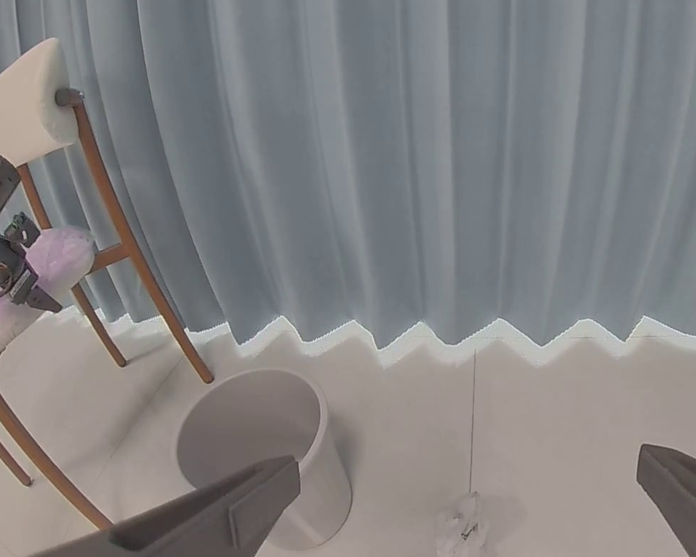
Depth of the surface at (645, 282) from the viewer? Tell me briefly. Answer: The distance between the lens and the surface at (645, 282) is 0.585m.
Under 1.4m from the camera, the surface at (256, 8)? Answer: yes
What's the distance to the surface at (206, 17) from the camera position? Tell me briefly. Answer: The camera sees the surface at (206, 17) at a depth of 0.694m.
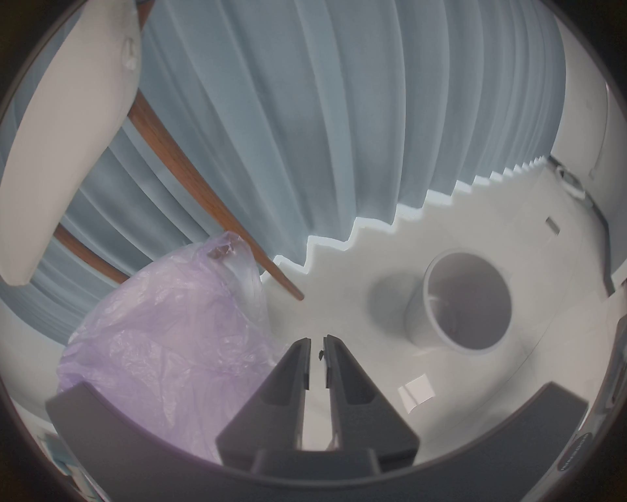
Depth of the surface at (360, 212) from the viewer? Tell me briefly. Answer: The distance between the lens and the surface at (360, 212) is 0.672m.
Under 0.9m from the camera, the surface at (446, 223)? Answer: yes
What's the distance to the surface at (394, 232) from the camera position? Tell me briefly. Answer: The camera sees the surface at (394, 232) at a depth of 0.653m.
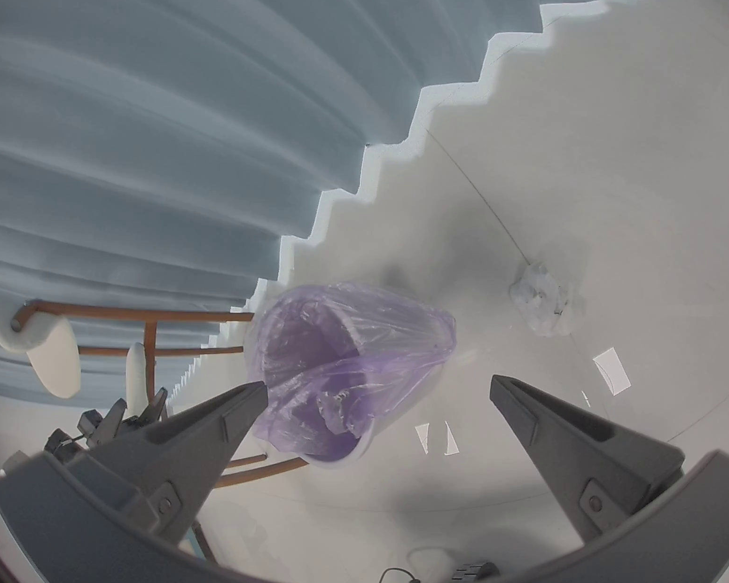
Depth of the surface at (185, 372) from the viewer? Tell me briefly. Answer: The distance between the lens and the surface at (185, 372) is 1.421m.
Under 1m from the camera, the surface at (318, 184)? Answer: yes
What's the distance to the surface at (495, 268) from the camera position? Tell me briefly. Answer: The camera sees the surface at (495, 268) at a depth of 0.374m.
